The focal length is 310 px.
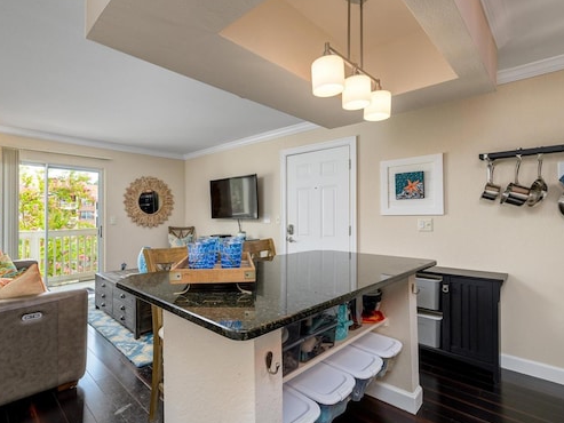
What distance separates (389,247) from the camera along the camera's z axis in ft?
10.2

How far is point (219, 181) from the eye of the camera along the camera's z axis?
4.86 metres

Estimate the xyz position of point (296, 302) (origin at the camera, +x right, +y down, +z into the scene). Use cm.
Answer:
(5, 31, 105)

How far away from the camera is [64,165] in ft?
14.4

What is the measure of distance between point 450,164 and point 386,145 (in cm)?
61

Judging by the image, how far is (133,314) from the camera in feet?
9.18

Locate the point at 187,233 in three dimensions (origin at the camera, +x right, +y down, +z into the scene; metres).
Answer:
(-1.73, 0.40, 5.46)

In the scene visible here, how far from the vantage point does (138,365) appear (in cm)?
231

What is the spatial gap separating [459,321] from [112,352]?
2.80 metres

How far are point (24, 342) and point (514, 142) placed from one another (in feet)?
12.0

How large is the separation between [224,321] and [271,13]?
5.56ft

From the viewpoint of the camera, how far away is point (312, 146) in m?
3.76

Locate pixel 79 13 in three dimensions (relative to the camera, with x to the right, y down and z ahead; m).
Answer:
(-1.18, -1.16, 1.73)

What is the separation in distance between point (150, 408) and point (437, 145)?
2930 millimetres

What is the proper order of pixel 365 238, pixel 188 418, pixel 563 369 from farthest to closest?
pixel 365 238 > pixel 563 369 > pixel 188 418

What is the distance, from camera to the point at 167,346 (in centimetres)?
119

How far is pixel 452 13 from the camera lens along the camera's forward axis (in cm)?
143

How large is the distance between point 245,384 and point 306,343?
1.44 ft

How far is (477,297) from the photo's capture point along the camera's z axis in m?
2.37

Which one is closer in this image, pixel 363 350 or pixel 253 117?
pixel 363 350

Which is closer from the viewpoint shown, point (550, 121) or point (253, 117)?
point (550, 121)

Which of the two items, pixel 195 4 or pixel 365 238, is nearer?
pixel 195 4

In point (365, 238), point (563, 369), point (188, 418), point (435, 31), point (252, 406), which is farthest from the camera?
point (365, 238)
